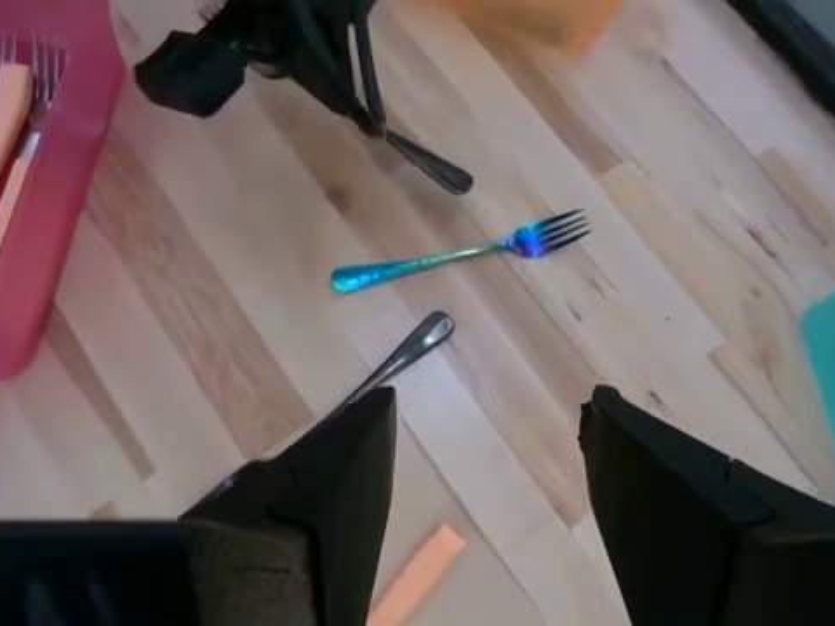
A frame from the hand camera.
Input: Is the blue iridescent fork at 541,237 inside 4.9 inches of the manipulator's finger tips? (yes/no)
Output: no
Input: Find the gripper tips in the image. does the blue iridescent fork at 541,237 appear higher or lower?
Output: higher
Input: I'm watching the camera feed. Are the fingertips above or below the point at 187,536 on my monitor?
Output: above
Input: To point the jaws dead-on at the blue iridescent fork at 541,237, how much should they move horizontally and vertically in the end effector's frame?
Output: 2.6 inches right / 1.2 inches down
